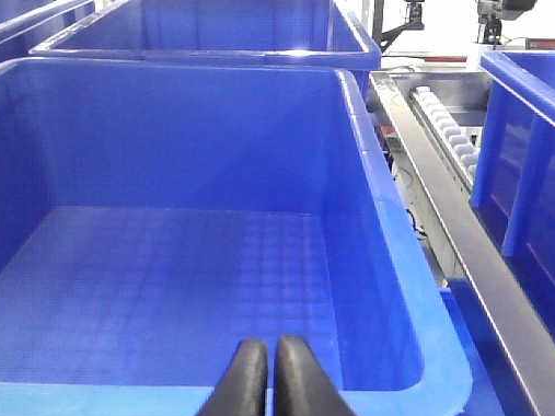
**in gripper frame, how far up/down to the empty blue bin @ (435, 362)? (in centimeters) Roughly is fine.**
It's 4 cm down in the gripper's frame.

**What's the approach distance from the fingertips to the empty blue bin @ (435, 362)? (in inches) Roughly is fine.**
Roughly 2 in.

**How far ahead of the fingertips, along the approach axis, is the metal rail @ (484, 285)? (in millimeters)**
Still 265 mm.

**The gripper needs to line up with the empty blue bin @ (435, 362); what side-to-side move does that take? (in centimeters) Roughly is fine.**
Probably 6 cm right.

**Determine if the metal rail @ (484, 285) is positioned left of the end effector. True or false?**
False.

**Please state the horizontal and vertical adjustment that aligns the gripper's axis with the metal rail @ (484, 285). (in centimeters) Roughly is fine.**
Shift 16 cm right and 11 cm down.

